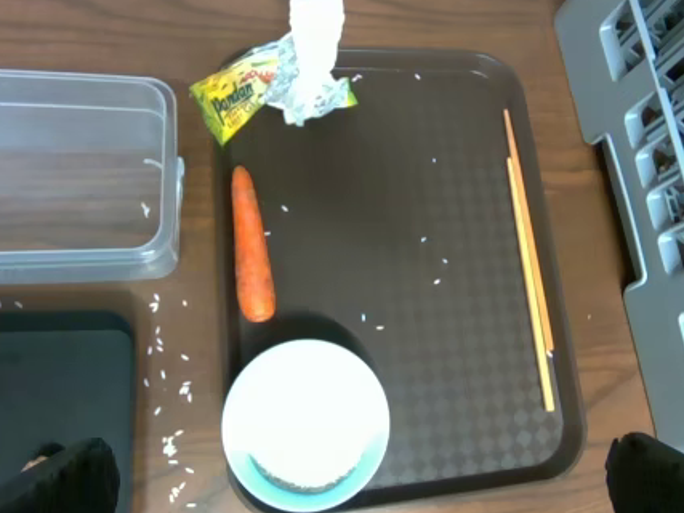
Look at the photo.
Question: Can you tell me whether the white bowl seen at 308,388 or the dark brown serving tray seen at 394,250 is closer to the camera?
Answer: Weighing the white bowl seen at 308,388 against the dark brown serving tray seen at 394,250 for camera distance, the nearer is the white bowl.

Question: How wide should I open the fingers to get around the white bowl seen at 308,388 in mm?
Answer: Edge to edge, the white bowl seen at 308,388 spans 120 millimetres.

